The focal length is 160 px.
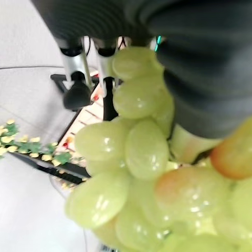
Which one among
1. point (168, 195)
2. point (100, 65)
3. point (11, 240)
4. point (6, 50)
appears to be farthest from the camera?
point (11, 240)

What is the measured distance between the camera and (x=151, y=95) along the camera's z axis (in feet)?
0.286

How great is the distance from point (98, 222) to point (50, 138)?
103.3 cm

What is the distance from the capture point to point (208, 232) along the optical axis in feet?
0.243

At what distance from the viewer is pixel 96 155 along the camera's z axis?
3.46 inches

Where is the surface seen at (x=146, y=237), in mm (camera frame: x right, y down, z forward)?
(10, 53, 76)

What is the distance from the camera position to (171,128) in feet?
0.274

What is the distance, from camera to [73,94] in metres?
0.129

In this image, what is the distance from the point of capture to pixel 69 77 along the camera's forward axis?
13.8cm

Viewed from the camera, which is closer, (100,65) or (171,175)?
(171,175)

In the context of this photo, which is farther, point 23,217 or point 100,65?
point 23,217

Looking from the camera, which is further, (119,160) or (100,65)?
(100,65)

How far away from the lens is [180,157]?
0.079 metres

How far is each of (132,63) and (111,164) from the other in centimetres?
6.4

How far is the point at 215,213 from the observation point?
0.069 meters

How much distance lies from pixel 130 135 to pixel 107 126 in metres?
0.015

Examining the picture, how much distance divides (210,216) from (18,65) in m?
0.894

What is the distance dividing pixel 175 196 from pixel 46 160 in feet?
1.978

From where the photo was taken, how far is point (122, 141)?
0.285 feet

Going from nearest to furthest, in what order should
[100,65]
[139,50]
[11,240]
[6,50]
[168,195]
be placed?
[168,195] < [139,50] < [100,65] < [6,50] < [11,240]

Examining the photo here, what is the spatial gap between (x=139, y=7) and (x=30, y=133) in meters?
0.963

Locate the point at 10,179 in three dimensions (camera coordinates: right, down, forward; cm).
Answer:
(-57.8, 27.0, 81.4)

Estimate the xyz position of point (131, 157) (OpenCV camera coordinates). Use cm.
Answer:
(0.2, 1.6, 7.9)
